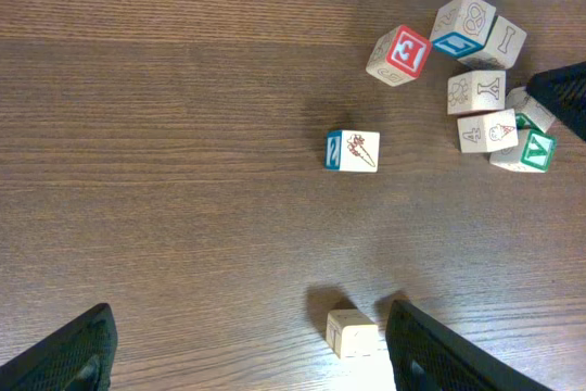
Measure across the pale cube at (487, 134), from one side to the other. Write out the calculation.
True size ≈ 3.0 cm
Edge pixels: (484, 115), (491, 151)
Size in pixels = √((491 - 484)² + (151 - 115)²) = 37 px
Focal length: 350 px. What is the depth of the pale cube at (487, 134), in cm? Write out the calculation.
Distance = focal length · true size / size in pixels = 350 · 3.0 / 37 = 28.4 cm
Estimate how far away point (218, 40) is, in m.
0.265
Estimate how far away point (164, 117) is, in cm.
26.3
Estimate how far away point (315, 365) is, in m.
0.307
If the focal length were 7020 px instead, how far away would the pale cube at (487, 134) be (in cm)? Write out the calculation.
Distance = focal length · true size / size in pixels = 7020 · 3.0 / 37 = 569.2 cm
